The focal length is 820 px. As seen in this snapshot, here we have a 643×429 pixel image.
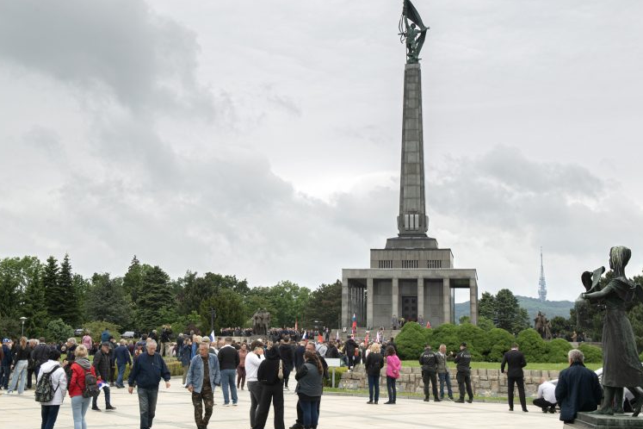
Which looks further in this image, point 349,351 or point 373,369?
point 349,351

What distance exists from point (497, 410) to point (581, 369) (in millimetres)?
11594

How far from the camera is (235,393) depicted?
2200 centimetres

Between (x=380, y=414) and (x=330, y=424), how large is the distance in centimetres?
288

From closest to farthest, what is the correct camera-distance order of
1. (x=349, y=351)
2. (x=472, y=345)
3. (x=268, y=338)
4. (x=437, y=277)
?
(x=349, y=351) → (x=472, y=345) → (x=268, y=338) → (x=437, y=277)

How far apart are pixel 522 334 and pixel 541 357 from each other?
1.59 meters

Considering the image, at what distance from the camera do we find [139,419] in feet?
60.1

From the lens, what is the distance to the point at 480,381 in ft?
96.8

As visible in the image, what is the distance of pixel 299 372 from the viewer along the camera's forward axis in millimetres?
15726

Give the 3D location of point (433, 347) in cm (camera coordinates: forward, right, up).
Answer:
(4065, 558, -663)

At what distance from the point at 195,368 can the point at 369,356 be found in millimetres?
9005

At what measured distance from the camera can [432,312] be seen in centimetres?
7649

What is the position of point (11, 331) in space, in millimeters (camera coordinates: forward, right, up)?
(77799, -29593, -11140)

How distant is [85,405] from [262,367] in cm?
338

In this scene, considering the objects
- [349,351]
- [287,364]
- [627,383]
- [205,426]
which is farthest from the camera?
[349,351]

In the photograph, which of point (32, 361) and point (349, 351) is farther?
point (349, 351)

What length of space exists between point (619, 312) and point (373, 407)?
499 inches

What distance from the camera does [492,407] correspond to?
23.7 meters

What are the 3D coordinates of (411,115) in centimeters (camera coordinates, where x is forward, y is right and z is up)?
(7560, 830, 921)

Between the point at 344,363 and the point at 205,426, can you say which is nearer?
the point at 205,426

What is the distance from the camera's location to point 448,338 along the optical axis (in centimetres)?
4096

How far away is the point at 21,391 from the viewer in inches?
1012

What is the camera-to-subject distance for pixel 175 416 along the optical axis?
1892 centimetres
